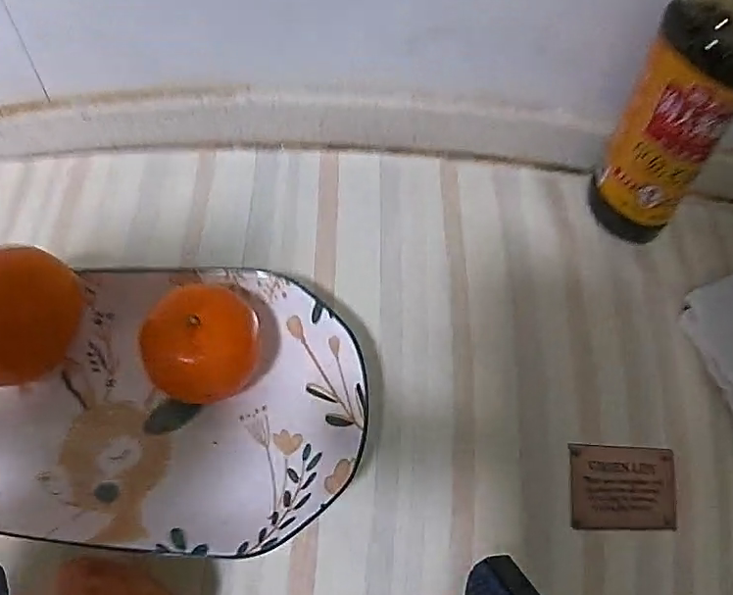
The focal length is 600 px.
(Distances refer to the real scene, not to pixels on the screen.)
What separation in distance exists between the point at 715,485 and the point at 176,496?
32.2 centimetres

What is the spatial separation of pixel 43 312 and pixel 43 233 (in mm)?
126

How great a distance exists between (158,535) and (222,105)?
0.895ft

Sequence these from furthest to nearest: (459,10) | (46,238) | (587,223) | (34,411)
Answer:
(587,223)
(46,238)
(459,10)
(34,411)

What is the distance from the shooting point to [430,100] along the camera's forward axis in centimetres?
39.4

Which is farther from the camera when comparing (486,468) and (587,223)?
(587,223)

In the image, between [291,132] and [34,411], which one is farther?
[291,132]

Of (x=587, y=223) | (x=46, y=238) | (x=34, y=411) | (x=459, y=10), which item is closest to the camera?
(x=34, y=411)

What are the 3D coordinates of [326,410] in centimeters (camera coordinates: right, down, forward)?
(-2.0, 5.8, 30.8)

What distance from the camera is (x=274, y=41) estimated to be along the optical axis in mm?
354

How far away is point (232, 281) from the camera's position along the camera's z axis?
331 mm

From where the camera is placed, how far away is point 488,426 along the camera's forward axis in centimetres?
32.7

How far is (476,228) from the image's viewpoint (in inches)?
15.50

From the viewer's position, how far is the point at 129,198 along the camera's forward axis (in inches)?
15.26

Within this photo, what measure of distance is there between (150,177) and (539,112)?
0.273 m

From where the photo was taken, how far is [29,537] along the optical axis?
24.7cm

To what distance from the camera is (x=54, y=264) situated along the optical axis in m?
0.285

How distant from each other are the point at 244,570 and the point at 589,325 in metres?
0.250

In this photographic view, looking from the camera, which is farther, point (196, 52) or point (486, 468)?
point (196, 52)

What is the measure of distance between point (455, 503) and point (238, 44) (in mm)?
297

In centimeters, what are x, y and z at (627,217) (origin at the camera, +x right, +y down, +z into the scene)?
(17.8, -5.8, 38.2)

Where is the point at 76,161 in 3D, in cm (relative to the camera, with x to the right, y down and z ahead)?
(-20.6, -10.7, 40.4)

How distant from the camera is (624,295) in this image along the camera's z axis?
1.247 feet
